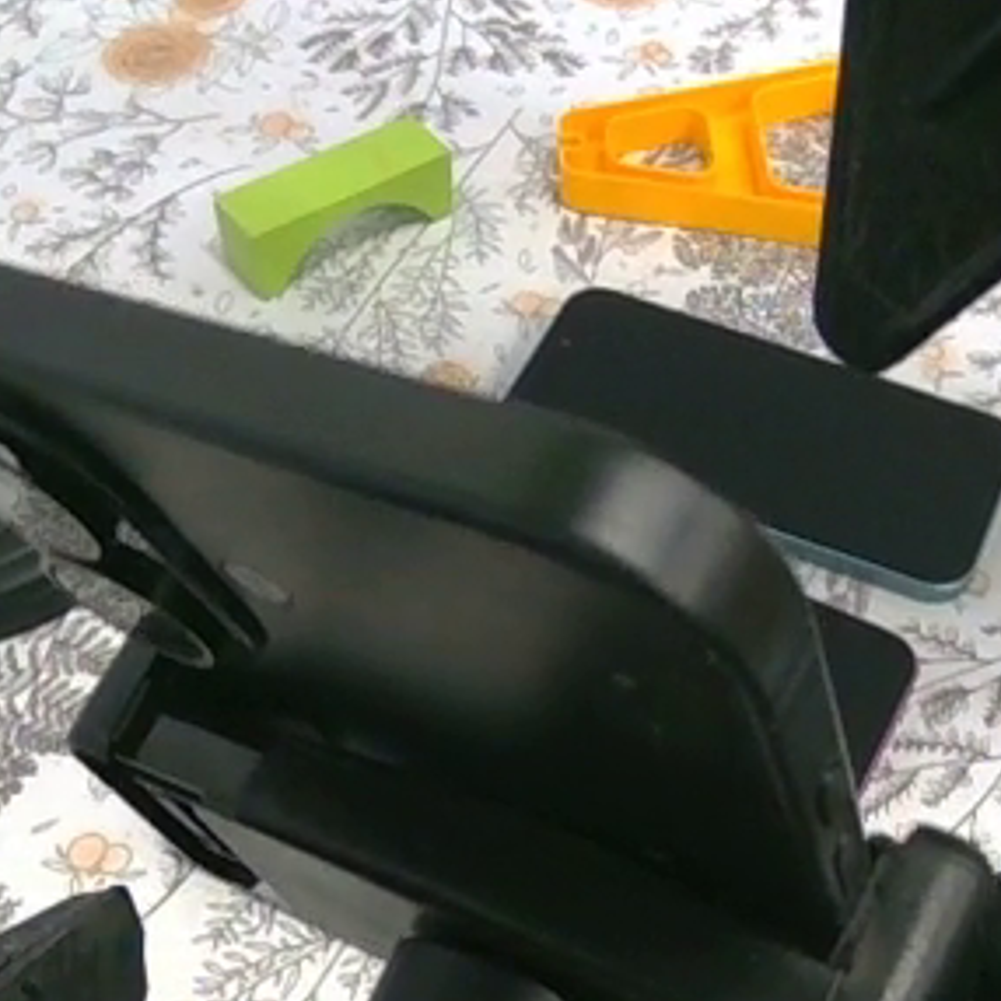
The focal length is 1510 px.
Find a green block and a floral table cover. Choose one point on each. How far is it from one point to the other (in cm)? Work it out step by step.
Green block: at (390, 169), depth ≈ 48.6 cm
Floral table cover: at (103, 36), depth ≈ 56.8 cm
Offset across the image ≈ 14.5 cm
Depth offset = 56.8 − 48.6 = 8.2 cm
Straight-line distance = √(offset across the image² + depth offset²) = √(14.5² + 8.2²) = 16.7 cm
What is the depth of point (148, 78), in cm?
55.4
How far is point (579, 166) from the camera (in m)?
0.52
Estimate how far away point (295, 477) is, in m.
0.09
